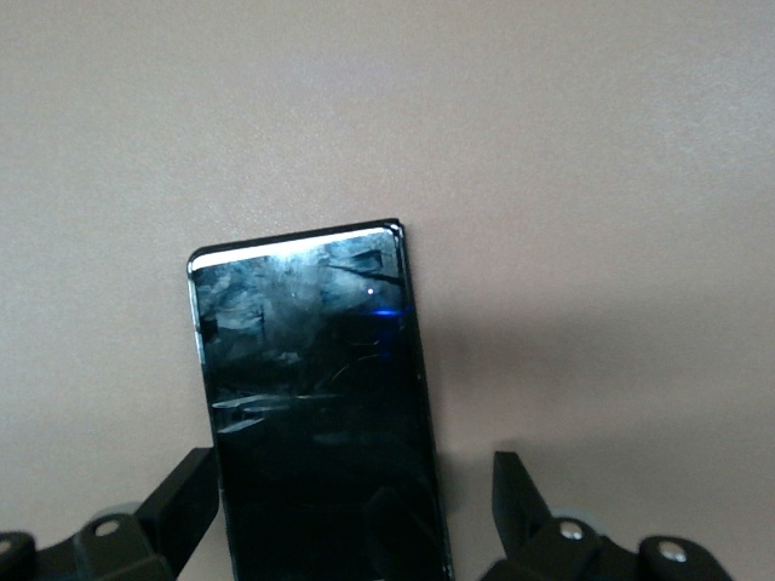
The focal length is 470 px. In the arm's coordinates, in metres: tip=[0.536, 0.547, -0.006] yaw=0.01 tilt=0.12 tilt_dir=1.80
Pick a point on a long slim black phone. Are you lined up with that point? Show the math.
Long slim black phone: pixel (317, 400)
Where the gripper would land: (359, 462)
Error right in the image ≈ -0.012 m
Error up in the image ≈ 0.025 m
Image right, in the arm's axes = (cos(yaw), sin(yaw)) = (cos(0.01), sin(0.01)) = (1.000, 0.010)
Image up, in the arm's axes = (-sin(yaw), cos(yaw)) = (-0.010, 1.000)
Move = error right × image right + error up × image up = -0.012 × (1.000, 0.010) + 0.025 × (-0.010, 1.000) = (-0.012, 0.025) m
Goal = tip + move = (0.536, 0.547) + (-0.012, 0.025) = (0.524, 0.572) m
Length of the move = √((-0.012)² + 0.025²) = 0.028 m
Lined up (within 0.02 m)? 0.028 ≥ 0.02, so no
